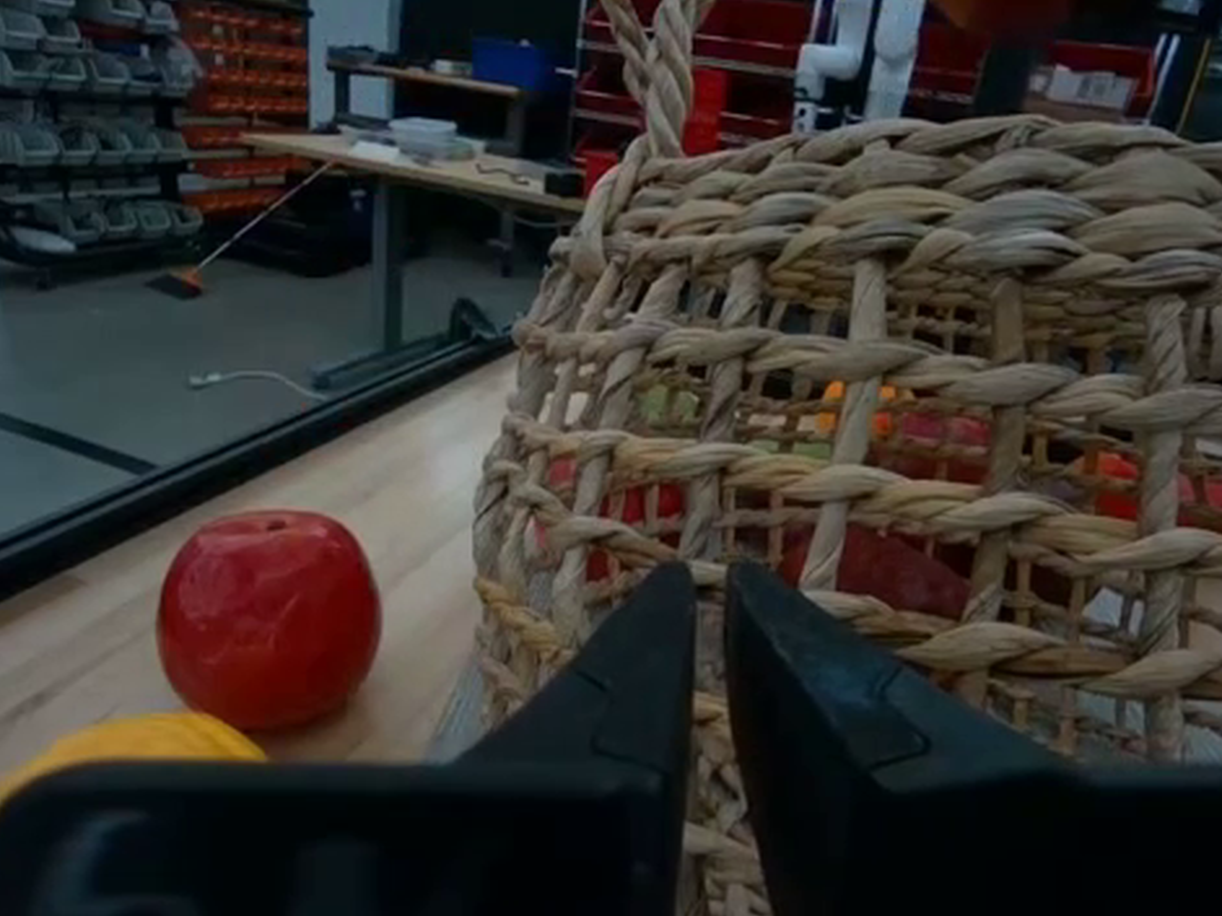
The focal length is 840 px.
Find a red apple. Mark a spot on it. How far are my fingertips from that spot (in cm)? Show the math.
Where the fingertips would meet: at (723, 606), depth ≈ 11.0 cm
Red apple: at (268, 618), depth ≈ 28.3 cm
Forward = object depth - fingertip depth = 28.3 - 11.0 = 17.3 cm
Right of the fingertips ≈ -13.8 cm
Down from the fingertips ≈ 3.5 cm
Straight-line distance = √(forward² + right² + down²) = √(17.3² + (-13.8)² + 3.5²) = 22.4 cm
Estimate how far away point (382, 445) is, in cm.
52.6
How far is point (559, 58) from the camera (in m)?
4.073
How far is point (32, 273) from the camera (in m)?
3.040
